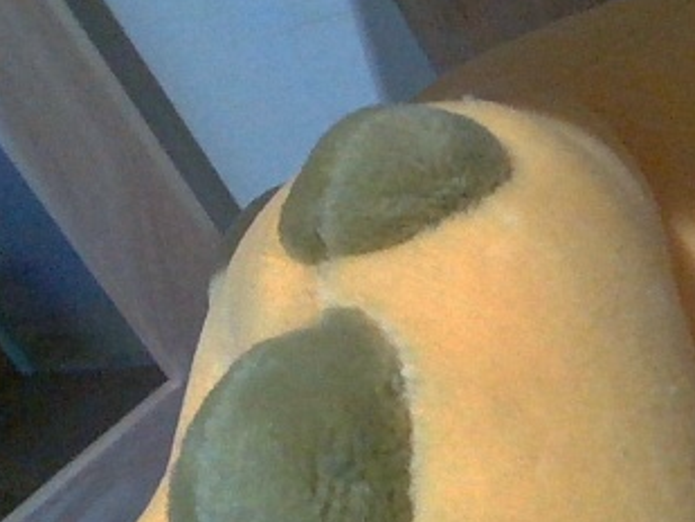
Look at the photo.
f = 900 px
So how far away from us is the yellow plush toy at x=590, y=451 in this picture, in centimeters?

6.2

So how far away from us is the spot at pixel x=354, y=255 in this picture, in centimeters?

7.0

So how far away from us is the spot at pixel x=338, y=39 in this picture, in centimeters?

38.0

